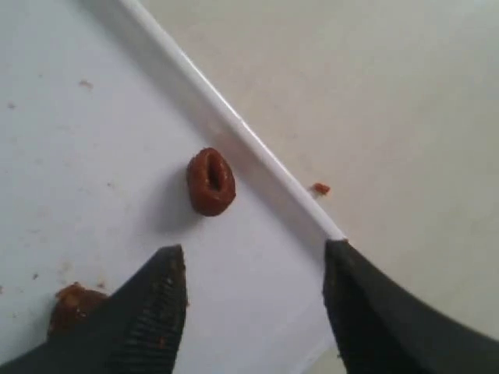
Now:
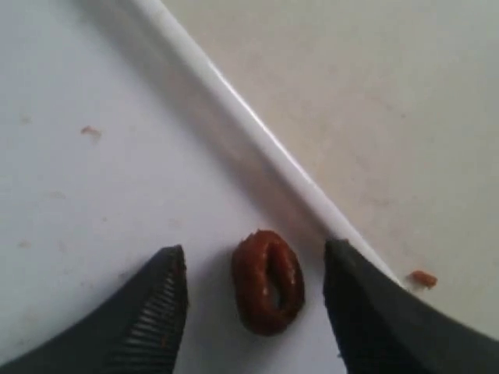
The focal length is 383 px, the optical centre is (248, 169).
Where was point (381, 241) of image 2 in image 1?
[291, 162]
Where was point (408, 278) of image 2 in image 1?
[311, 188]
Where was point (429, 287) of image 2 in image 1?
[324, 194]
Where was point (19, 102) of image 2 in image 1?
[36, 63]
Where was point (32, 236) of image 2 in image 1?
[46, 156]
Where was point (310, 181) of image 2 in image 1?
[239, 118]
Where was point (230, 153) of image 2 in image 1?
[184, 100]
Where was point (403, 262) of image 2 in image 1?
[307, 177]
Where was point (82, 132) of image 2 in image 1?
[79, 84]
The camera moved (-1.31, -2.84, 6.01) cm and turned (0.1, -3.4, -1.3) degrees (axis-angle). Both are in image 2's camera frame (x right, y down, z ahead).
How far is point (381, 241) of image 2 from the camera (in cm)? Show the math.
Same point in image 1: (291, 162)
Lens distortion: small
Without the rotation = (291, 162) rotated by (-0.1, 3.4, 1.3) degrees = (314, 164)
Disparity in y = 164 - 241 = -77 px
Pixels from centre = 164 - 169 = -5 px
Depth = (focal length · move down - pixels from centre · move ahead) / disparity = (383 · (-2.84) - (-5) · 6.01) / (-77) = (-1087.72 - (-30.05)) / (-77) = -1057.67 / (-77) = 13.7 cm
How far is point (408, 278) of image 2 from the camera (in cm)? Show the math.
Same point in image 1: (311, 188)
Lens distortion: small
Without the rotation = (311, 188) rotated by (-0.1, 3.4, 1.3) degrees = (334, 191)
Disparity in y = 191 - 278 = -87 px
Pixels from centre = 191 - 169 = 22 px
Depth = (focal length · move down - pixels from centre · move ahead) / disparity = (383 · (-2.84) - 22 · 6.01) / (-87) = (-1087.72 - 132.22) / (-87) = -1219.94 / (-87) = 14.0 cm
